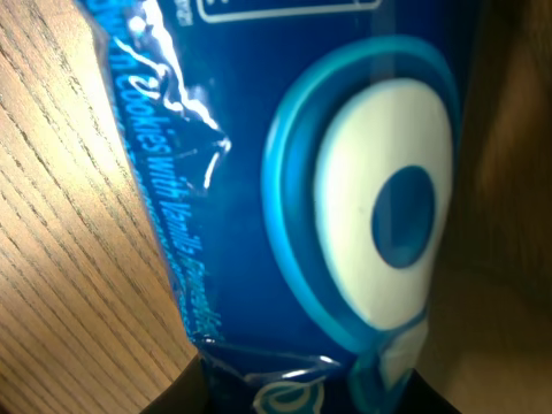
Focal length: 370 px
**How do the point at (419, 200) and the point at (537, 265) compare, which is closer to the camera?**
the point at (419, 200)

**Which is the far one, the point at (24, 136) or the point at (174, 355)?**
the point at (174, 355)

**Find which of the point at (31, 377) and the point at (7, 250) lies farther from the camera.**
the point at (31, 377)

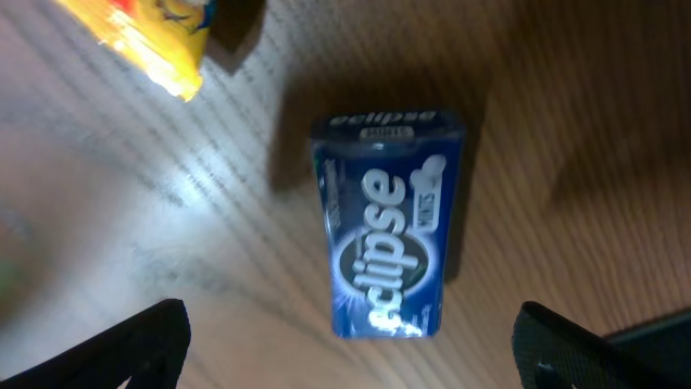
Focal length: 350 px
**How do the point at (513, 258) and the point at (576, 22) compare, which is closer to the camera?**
the point at (576, 22)

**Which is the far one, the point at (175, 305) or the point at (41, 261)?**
the point at (41, 261)

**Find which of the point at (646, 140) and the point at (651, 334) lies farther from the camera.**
the point at (651, 334)

